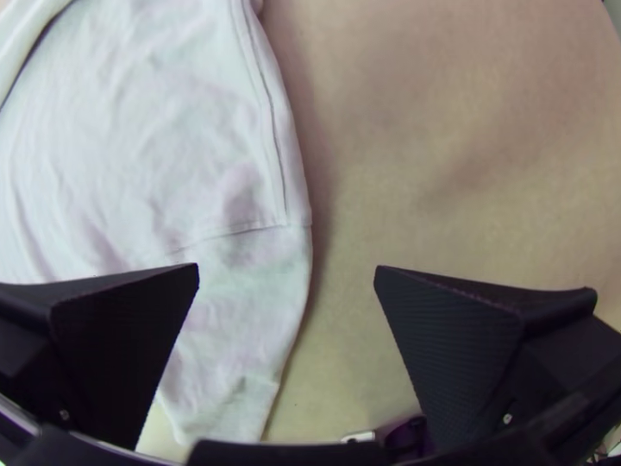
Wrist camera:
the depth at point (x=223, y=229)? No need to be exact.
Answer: 15 cm
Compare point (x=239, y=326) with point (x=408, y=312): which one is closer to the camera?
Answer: Point (x=408, y=312)
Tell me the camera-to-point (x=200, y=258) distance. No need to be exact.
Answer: 16 cm
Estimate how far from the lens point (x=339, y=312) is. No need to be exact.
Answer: 16 cm
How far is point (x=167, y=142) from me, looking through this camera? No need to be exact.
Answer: 15 cm
